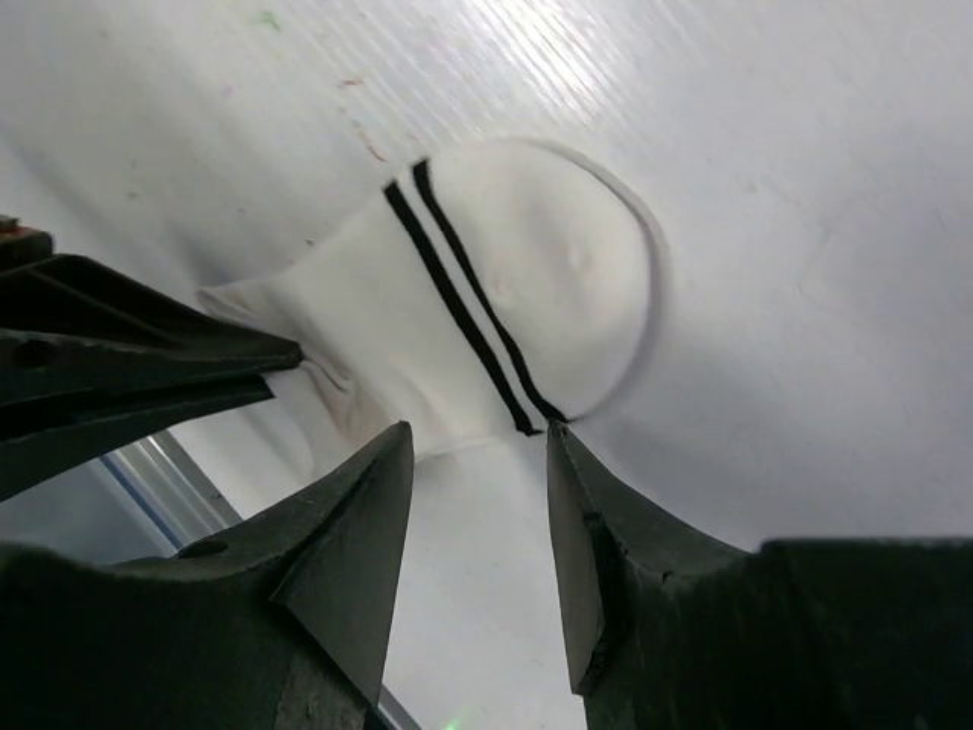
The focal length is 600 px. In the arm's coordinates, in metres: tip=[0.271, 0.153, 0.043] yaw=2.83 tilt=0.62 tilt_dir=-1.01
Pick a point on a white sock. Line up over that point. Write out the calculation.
White sock: at (475, 311)
Where the gripper would land: (535, 379)
Offset right in the picture ≈ -0.020 m
Offset up in the picture ≈ 0.017 m
Picture right, in the arm's axes = (cos(yaw), sin(yaw)) = (cos(2.83), sin(2.83)) = (-0.952, 0.307)
Picture up, in the arm's axes = (-sin(yaw), cos(yaw)) = (-0.307, -0.952)
Move = offset right · picture right + offset up · picture up = -0.020 · (-0.952, 0.307) + 0.017 · (-0.307, -0.952) = (0.014, -0.022) m
Goal = tip + move = (0.271, 0.153) + (0.014, -0.022) = (0.285, 0.131) m
Distance to move = √(0.014² + (-0.022)²) = 0.026 m
Lined up to begin with (within 0.02 m)? 0.026 ≥ 0.02, so no
